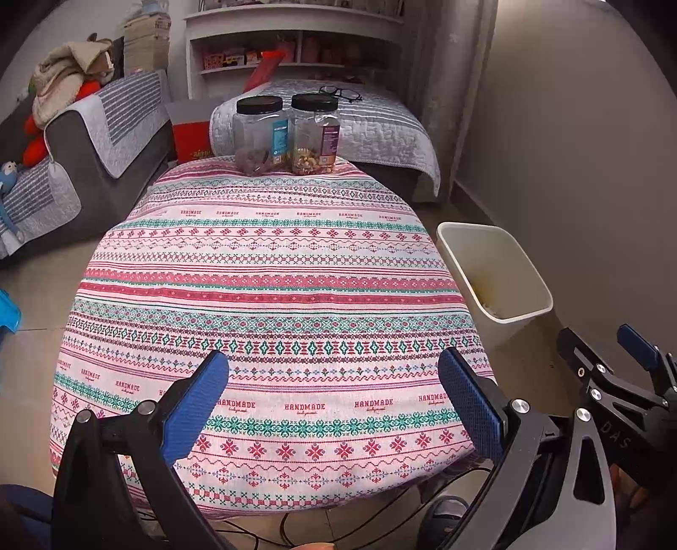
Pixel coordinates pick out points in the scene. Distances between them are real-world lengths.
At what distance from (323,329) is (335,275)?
8.5 cm

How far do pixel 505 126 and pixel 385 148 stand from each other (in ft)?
1.73

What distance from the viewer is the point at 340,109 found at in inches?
20.76

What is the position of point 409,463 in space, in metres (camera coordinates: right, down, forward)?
(0.077, 0.185, 0.208)

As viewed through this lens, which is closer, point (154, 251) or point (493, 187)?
point (154, 251)

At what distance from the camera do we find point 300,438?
217mm

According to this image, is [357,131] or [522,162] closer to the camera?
[357,131]

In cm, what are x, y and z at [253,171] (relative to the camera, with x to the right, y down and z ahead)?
(-16.2, -22.1, 48.0)

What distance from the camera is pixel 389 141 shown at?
21.70 inches

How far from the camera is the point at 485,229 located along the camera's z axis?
1.552 ft

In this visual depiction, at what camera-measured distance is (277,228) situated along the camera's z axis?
15.75 inches

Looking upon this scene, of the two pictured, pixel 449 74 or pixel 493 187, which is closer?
pixel 449 74

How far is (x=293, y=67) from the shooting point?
3.301 feet

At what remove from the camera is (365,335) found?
29.9cm

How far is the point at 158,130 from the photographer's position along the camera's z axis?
831 mm

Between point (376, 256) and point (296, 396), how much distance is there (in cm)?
22.9

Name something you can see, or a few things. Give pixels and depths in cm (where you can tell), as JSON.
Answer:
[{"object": "grey sofa", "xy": [85, 140]}, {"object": "patterned tablecloth", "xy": [271, 296], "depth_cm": 31.9}]

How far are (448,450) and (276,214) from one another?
16.53 inches
